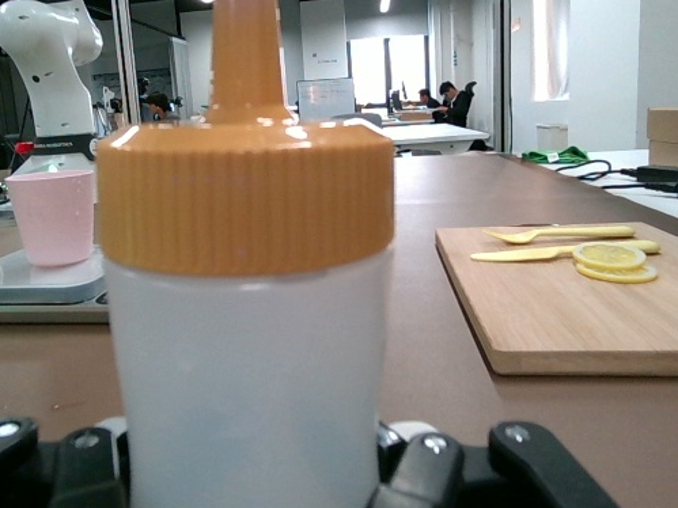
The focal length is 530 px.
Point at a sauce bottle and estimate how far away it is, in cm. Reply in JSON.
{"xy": [246, 280], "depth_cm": 7.6}
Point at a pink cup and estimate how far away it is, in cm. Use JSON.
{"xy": [52, 215], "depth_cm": 47.0}
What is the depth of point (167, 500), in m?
0.088
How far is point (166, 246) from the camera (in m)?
0.076
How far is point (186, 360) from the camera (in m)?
0.080
